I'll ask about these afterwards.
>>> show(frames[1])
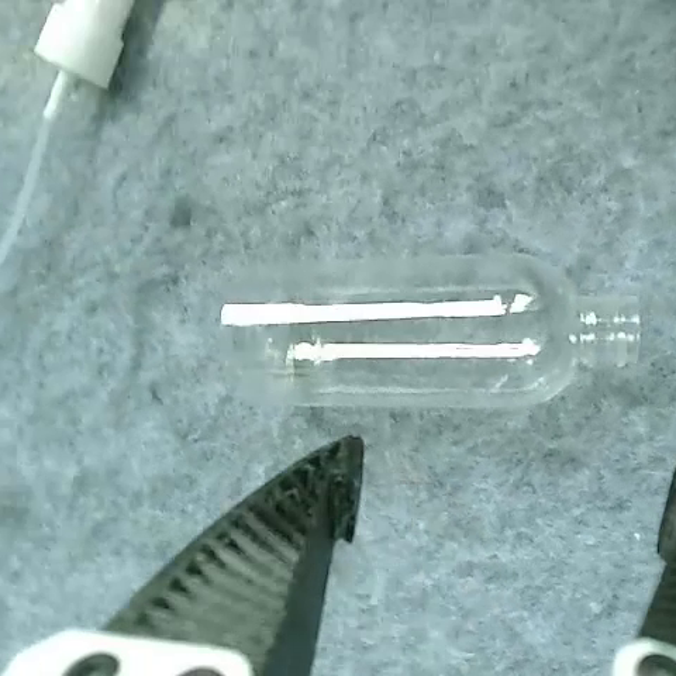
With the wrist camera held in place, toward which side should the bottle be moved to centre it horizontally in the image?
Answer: left
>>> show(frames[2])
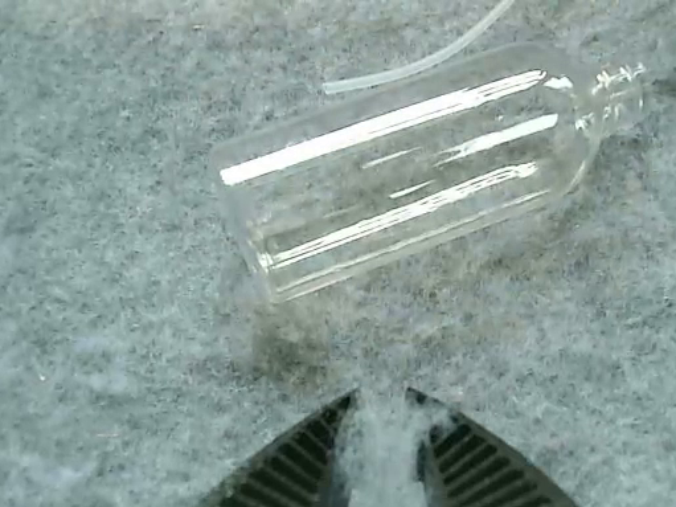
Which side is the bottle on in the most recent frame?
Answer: right
